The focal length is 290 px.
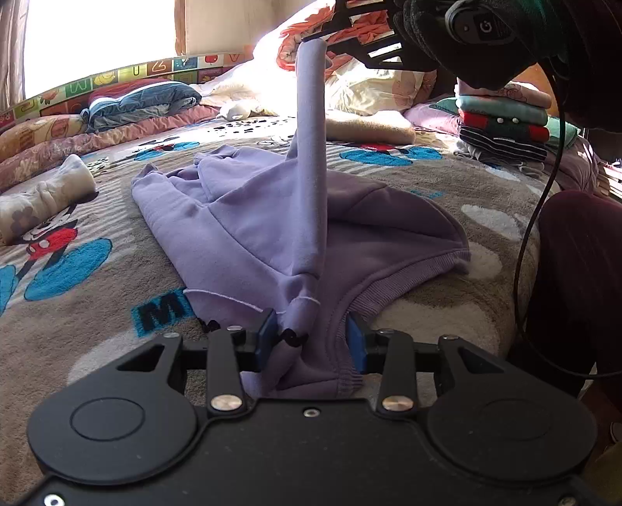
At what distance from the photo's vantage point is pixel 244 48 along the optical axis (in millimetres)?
1596

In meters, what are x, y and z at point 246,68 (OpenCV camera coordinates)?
(-0.353, -0.963, 1.283)

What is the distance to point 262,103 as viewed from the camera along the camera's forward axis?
1.123 m

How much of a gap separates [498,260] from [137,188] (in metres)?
0.440

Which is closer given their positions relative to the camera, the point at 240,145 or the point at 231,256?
the point at 231,256

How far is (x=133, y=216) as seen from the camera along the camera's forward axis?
29.9 cm

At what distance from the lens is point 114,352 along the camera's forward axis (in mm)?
138

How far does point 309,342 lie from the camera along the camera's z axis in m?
0.154

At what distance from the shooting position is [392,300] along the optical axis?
187mm

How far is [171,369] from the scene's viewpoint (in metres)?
0.070

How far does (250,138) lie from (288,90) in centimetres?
52.7

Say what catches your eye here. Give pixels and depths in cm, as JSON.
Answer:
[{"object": "bed", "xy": [97, 311], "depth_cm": 16.6}, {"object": "sweatshirt", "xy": [272, 218], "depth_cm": 22.2}]

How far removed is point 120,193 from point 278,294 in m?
0.377

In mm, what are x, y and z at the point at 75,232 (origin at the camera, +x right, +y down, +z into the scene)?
(-299, -24, 273)

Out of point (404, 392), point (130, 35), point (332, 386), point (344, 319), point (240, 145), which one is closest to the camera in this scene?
point (404, 392)

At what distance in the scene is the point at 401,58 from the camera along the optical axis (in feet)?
0.745

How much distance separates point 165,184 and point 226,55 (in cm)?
172.2

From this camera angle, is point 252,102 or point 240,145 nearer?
point 240,145
